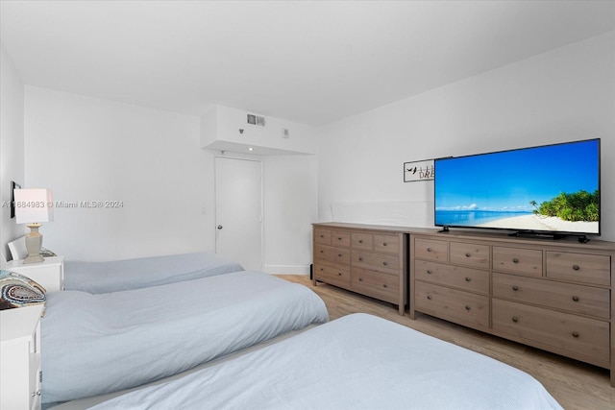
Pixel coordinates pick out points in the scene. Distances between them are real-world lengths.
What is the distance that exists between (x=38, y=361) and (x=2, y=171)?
199 cm

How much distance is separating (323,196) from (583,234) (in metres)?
3.39

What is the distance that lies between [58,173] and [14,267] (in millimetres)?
1659

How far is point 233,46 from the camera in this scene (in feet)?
7.86

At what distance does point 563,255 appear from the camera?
2.12 m

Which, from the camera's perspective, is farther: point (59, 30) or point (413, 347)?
point (59, 30)

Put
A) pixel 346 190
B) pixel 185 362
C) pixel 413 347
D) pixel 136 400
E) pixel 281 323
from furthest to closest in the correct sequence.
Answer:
pixel 346 190, pixel 281 323, pixel 185 362, pixel 413 347, pixel 136 400

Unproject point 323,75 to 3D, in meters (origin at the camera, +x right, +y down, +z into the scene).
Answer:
(0.17, -1.36, 2.96)

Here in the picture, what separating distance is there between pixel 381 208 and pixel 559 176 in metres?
1.99

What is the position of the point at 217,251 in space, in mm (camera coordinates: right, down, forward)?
(-1426, 732, 4484)

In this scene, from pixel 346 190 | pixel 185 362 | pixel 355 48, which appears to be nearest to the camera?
pixel 185 362

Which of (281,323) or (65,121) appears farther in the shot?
(65,121)

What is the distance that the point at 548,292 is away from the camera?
219 cm

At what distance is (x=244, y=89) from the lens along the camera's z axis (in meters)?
3.30

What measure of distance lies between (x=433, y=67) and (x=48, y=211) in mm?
3687

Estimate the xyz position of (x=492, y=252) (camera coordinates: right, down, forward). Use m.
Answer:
(1.62, 0.41, 2.48)

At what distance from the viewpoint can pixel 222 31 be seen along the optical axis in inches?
86.0

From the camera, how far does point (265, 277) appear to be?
2.47 m

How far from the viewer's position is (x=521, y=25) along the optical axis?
2166 millimetres

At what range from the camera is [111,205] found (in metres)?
3.59

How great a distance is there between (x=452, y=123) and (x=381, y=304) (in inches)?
91.3

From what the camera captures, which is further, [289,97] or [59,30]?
[289,97]

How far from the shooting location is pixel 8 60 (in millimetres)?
2496
